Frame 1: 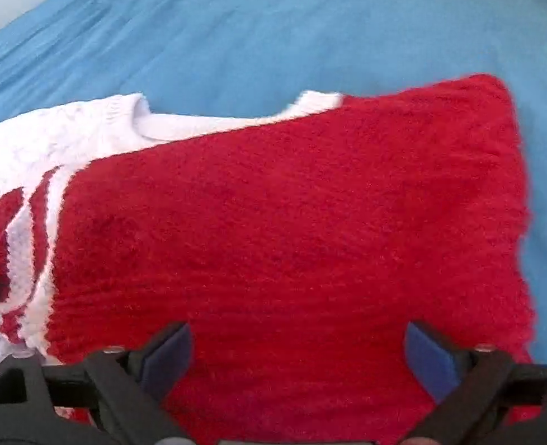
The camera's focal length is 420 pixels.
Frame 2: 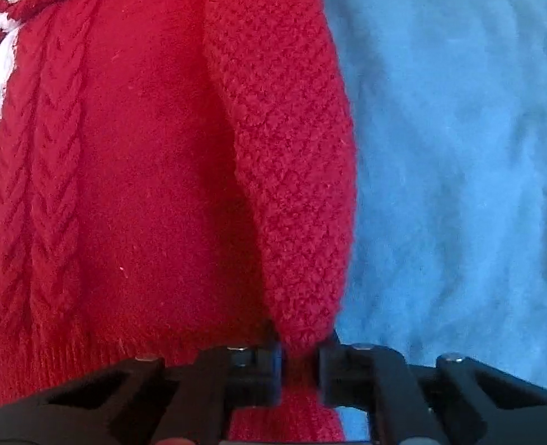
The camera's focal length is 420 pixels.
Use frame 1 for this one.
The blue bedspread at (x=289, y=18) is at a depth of 0.452 m.
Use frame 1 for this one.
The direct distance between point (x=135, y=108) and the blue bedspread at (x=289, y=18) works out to 0.234 m.
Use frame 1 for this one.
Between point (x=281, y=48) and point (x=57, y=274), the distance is 0.309 m.
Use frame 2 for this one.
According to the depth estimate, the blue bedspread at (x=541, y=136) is 0.143 m from the camera.
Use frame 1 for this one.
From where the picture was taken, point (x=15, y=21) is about 0.716 m away.
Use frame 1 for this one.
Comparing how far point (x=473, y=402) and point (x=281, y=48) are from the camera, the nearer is point (x=473, y=402).
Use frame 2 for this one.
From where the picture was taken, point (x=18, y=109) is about 0.232 m away.
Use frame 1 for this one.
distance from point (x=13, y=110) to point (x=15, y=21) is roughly 0.531 m
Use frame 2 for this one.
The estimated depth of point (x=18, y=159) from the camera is 0.218 m.
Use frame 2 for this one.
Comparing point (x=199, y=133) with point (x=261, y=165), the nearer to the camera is point (x=261, y=165).
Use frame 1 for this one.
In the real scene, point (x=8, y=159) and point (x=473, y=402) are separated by 0.361 m, point to point.
